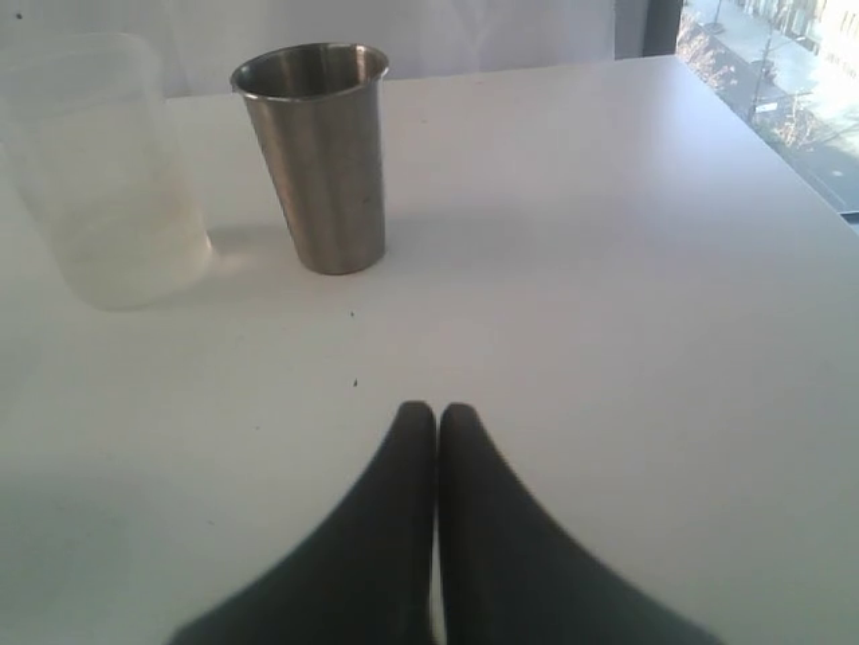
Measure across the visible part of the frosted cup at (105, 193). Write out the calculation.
True size ≈ 15.8 cm
Endpoints: (61, 39), (138, 305)
Apparent size = √((138 − 61)² + (305 − 39)²) = 277 px
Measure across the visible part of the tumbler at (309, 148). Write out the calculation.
True size ≈ 14.1 cm
Endpoints: (309, 43), (309, 269)
Apparent size = 269 − 43 = 226 px
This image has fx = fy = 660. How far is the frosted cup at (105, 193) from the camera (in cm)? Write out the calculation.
Depth = focal length × true size / apparent size = 660 × 15.8 / 277 = 37.6 cm
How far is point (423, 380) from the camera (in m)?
0.345
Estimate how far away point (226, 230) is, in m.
0.493
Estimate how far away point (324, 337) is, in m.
0.380
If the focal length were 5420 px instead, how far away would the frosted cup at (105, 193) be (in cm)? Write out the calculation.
Depth = focal length × true size / apparent size = 5420 × 15.8 / 277 = 309.2 cm
